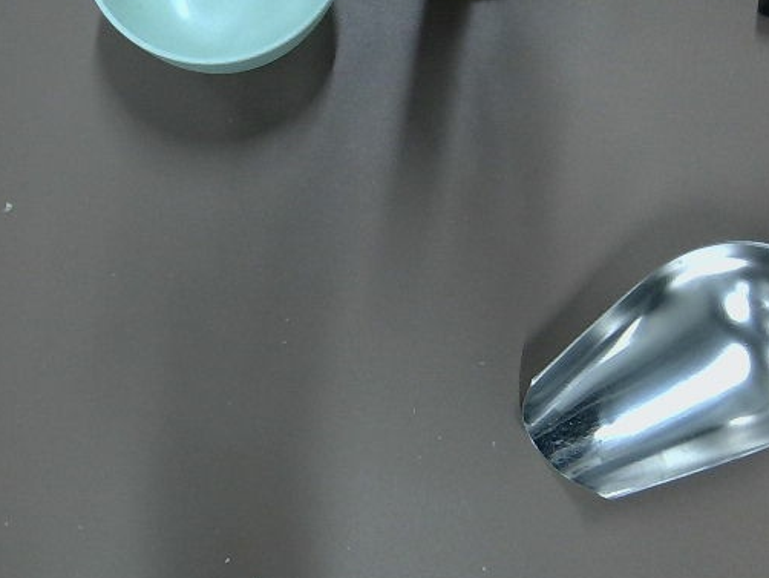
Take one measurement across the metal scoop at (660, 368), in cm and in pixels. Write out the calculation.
True size ≈ 9.6 cm
Edges: (634, 288), (695, 471)
Size in pixels = sqrt((695 - 634)^2 + (471 - 288)^2) = 193 px
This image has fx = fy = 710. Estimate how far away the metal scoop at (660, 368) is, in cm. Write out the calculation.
Depth = focal length * true size / size in pixels = 710 * 9.6 / 193 = 35.3 cm
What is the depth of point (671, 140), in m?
0.375
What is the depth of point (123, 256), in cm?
39.3
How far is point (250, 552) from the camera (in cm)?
37.6
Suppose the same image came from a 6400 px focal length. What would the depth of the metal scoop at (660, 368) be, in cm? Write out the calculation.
Depth = focal length * true size / size in pixels = 6400 * 9.6 / 193 = 318.3 cm
